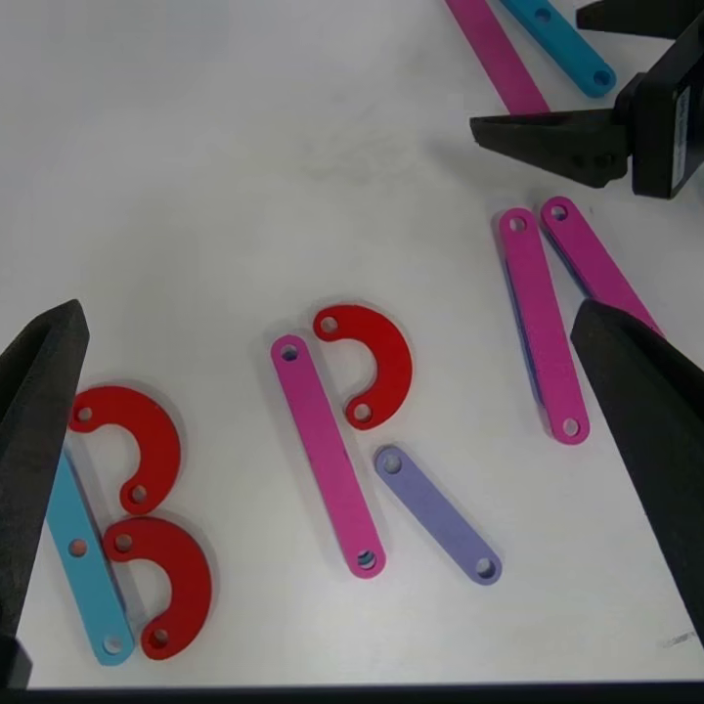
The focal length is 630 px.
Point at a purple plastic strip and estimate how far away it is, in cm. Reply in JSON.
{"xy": [428, 505], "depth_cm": 32.8}
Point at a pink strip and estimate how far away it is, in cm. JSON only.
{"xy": [288, 353], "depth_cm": 33.9}
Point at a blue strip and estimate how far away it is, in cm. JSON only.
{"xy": [71, 526], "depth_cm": 31.5}
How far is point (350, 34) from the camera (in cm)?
37.4
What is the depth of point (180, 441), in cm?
32.9
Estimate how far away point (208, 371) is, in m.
0.34
